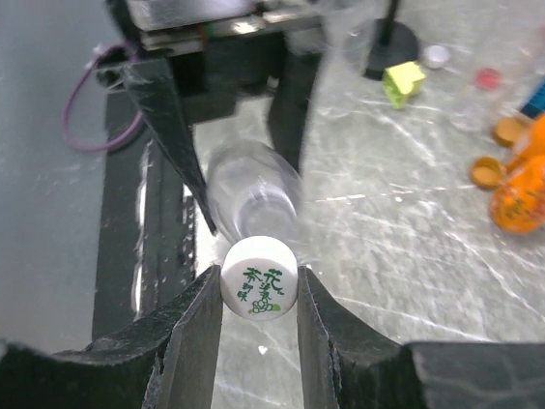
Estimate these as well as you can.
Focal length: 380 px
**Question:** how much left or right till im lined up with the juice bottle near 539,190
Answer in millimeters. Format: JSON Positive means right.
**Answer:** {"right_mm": 272}

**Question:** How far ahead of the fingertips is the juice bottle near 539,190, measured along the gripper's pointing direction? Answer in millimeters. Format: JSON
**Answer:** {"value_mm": 193}

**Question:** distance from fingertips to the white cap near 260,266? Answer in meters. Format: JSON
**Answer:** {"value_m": 0.015}

